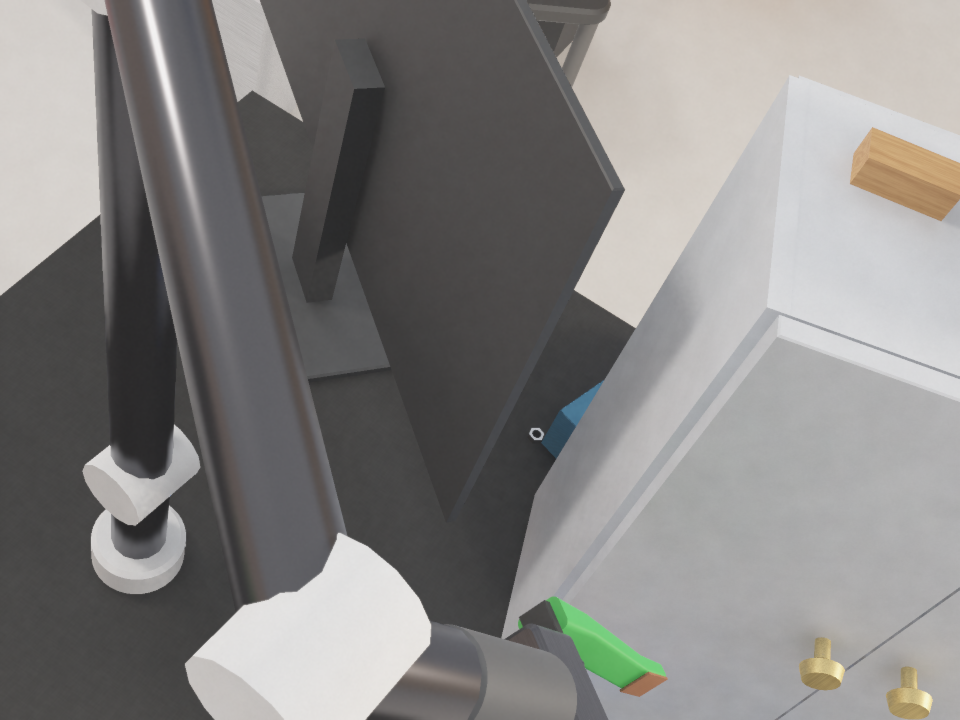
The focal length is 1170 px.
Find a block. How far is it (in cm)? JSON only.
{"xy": [906, 174], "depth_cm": 60.4}
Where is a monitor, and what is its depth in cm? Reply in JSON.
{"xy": [435, 208], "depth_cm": 84.2}
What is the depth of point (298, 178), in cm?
120.1
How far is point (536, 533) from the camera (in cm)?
97.2
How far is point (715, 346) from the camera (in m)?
0.616
